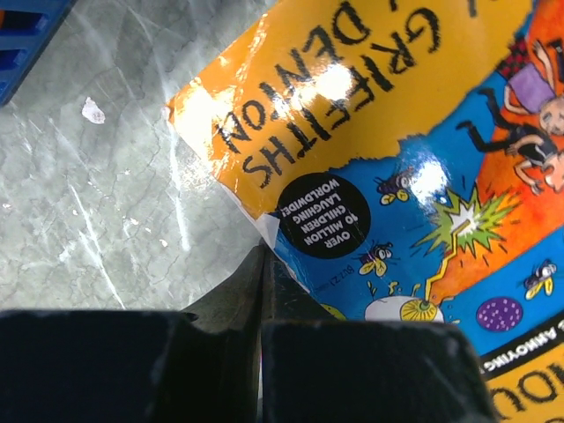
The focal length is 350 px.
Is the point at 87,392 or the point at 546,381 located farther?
the point at 546,381

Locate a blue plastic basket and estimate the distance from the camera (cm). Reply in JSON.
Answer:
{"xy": [26, 26], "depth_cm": 11.3}

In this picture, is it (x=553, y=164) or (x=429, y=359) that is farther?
(x=553, y=164)

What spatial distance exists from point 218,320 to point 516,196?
94 mm

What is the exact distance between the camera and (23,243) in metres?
0.162

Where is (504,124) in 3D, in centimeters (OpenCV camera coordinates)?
(6.4, -2.5, 9.8)

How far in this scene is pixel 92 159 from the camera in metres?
0.146

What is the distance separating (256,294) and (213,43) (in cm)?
9.3

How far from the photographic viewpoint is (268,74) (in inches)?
4.18

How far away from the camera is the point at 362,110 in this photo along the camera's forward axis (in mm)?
103

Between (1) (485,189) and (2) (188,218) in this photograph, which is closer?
(1) (485,189)

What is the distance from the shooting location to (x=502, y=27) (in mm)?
91

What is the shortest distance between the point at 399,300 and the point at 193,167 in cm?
9.5

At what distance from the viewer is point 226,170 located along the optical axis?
0.391 feet

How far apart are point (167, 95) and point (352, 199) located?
0.270ft

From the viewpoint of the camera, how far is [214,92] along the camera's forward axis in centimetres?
11.1

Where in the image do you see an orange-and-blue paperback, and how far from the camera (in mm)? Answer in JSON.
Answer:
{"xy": [397, 176], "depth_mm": 107}

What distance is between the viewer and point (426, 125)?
0.101 metres

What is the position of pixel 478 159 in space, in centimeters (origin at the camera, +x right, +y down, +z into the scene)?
(5.9, -1.6, 10.1)
